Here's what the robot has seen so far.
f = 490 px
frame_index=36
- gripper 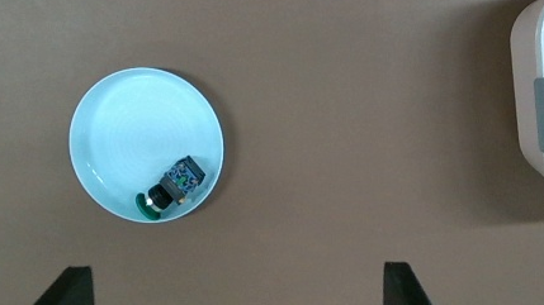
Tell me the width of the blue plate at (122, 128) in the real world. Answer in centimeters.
About 18.8 centimetres
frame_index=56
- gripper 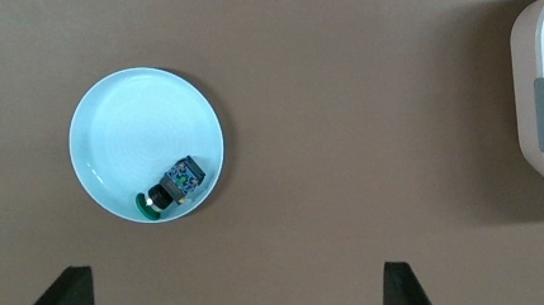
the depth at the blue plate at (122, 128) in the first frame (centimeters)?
About 59.1 centimetres
